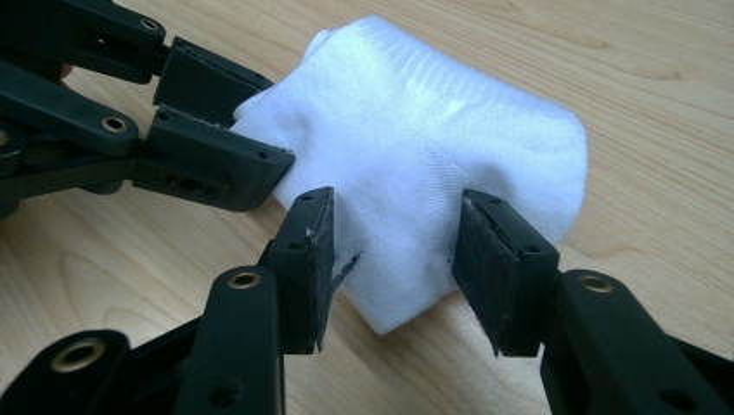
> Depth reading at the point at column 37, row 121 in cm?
8
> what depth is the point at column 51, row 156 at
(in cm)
8
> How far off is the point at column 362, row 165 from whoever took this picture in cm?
10
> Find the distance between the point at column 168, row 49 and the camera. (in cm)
13
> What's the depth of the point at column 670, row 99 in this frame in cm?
16
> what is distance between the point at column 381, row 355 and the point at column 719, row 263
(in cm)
12
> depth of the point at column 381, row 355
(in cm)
11
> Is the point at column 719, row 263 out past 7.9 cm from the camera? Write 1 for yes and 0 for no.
1
